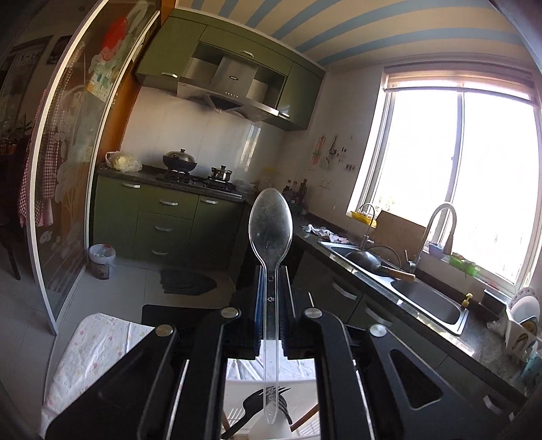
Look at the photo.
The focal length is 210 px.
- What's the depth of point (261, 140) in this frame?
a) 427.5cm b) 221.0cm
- b)
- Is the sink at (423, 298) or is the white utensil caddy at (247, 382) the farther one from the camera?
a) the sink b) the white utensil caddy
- a)
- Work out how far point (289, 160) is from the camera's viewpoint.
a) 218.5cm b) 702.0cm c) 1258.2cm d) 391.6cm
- a)
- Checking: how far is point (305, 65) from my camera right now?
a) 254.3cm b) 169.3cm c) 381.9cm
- b)
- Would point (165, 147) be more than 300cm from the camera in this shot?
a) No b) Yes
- a)
